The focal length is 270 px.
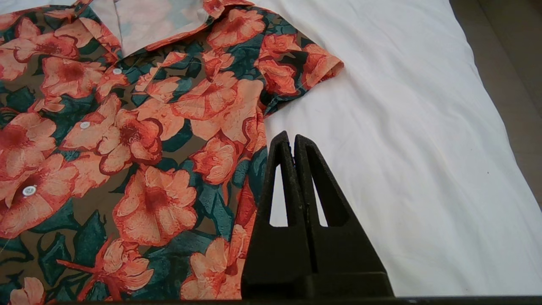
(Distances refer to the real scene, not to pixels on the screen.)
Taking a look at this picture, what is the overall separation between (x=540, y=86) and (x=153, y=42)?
1797mm

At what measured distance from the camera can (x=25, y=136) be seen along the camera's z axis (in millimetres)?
342

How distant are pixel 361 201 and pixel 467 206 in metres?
0.12

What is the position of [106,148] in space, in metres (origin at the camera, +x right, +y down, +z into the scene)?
(-0.218, -0.006, 0.355)

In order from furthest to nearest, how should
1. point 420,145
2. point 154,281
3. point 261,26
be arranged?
1. point 261,26
2. point 420,145
3. point 154,281

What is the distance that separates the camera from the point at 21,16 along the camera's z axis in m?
0.48

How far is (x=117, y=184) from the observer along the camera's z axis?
12.89 inches

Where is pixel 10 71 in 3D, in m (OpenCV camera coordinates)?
(-0.412, -0.129, 0.420)

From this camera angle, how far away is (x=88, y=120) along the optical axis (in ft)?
1.24

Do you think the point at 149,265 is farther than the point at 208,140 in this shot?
No

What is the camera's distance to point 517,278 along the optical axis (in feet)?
0.86

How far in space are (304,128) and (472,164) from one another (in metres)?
0.21

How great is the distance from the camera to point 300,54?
40.8 cm

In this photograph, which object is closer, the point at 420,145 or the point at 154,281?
the point at 154,281

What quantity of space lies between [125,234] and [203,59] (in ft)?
0.91

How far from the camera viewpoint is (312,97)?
0.39m

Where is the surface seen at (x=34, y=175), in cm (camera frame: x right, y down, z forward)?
(-28.8, 2.7, 32.3)

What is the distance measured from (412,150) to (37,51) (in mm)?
594

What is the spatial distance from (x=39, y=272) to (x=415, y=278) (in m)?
0.38

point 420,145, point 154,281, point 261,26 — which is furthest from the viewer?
point 261,26

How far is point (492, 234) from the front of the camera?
0.28 meters

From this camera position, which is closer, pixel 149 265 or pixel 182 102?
pixel 149 265

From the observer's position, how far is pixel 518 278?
263mm
